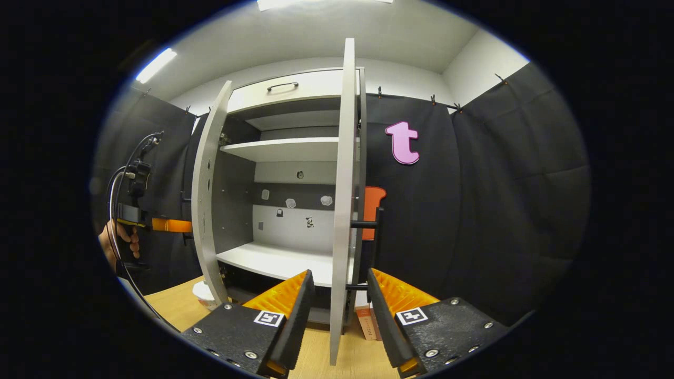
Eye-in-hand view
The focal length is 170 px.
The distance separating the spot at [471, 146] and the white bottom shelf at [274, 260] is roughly 129.1 cm.
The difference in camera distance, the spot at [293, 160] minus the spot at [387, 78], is -36.9 cm.
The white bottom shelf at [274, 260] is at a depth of 60.9 cm.
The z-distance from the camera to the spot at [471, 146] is 78.3 cm.
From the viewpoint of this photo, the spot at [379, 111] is 96.4 cm away.
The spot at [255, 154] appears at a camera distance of 63.1 cm.
